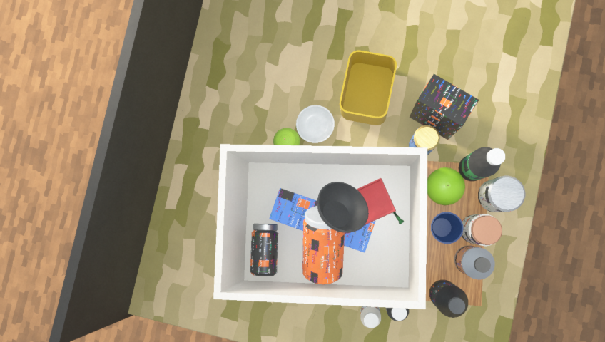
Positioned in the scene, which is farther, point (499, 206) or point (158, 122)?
point (158, 122)

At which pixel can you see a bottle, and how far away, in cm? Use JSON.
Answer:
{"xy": [370, 316], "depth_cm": 113.7}

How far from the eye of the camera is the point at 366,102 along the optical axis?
1290mm

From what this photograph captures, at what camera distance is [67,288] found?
3.340 ft

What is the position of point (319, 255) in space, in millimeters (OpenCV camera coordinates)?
(34, 172, 1132)

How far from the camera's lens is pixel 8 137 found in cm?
202.3

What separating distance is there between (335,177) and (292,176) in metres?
0.099

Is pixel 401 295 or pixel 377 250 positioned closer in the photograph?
pixel 401 295

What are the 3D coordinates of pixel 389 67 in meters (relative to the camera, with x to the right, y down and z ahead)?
(0.200, -0.239, 1.281)

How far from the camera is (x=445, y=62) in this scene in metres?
1.282

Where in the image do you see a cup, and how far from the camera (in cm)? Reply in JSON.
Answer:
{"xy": [446, 227], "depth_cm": 124.4}

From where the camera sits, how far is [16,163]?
2.011 meters

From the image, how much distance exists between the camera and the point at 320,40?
1.317 m

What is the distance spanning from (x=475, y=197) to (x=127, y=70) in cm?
78.6

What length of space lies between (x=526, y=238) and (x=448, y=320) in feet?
0.823

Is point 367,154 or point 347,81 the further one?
point 347,81

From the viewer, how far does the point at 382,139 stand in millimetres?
1281

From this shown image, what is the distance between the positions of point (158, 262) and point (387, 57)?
0.706 metres

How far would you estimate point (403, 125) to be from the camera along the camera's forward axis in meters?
1.279
